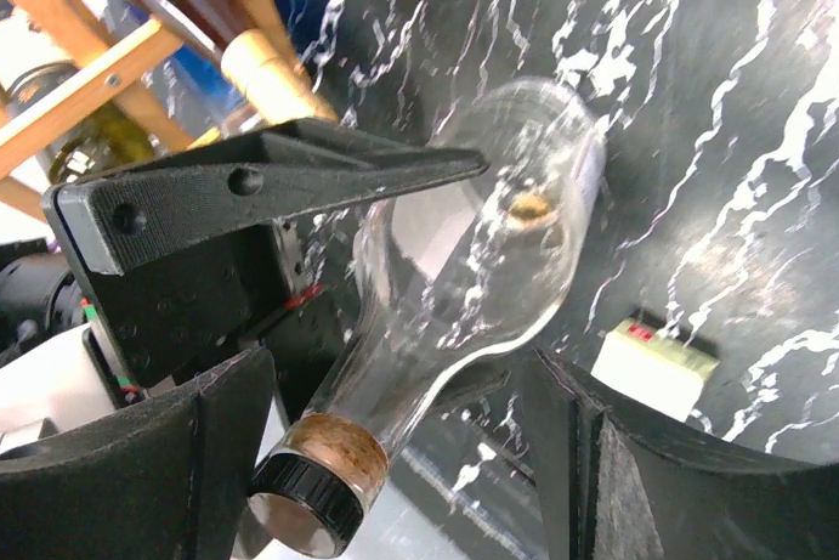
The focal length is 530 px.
For alignment with the wine bottle at (26, 66), would you move the gripper left or right?
Left
Project the fingertip-to-wine bottle at (26, 66) vector onto the approach axis: how long is it? Roughly is fine. Don't use digits.
Twenty-six centimetres
